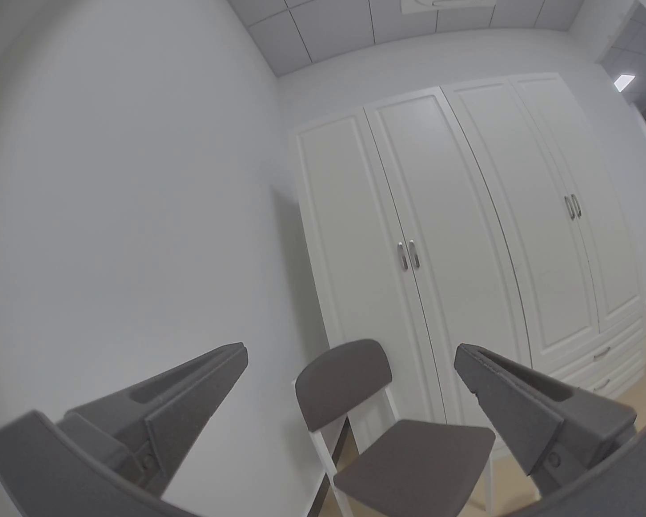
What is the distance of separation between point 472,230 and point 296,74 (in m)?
2.027

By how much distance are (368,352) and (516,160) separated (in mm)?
1004

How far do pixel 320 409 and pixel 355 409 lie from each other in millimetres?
351

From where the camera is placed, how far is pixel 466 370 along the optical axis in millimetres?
78

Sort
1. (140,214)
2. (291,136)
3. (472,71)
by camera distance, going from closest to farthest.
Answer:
(140,214)
(291,136)
(472,71)

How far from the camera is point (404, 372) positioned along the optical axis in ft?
2.731

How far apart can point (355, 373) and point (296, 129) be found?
1.085m

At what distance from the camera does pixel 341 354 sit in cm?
72.7

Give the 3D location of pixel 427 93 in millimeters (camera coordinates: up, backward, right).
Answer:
(771, -846, 475)

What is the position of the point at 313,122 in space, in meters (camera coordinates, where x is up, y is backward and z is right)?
(0.658, -1.010, -0.058)

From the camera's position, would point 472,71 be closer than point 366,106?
No

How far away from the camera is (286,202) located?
4.758 feet

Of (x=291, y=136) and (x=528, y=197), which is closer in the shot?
(x=528, y=197)

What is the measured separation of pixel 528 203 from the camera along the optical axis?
70.8 cm

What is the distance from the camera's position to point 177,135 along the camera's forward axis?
2.117 feet

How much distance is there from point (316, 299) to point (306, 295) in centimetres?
15.0

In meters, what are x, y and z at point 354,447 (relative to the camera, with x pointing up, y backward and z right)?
(-1.123, -1.152, 0.151)

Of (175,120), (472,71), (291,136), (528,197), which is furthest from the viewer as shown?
(472,71)

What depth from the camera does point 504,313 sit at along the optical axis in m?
0.727

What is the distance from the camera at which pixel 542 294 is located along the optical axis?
0.678m

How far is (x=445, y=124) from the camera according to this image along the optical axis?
0.824 meters

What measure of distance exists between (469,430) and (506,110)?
1316 millimetres

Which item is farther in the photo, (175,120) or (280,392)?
(280,392)
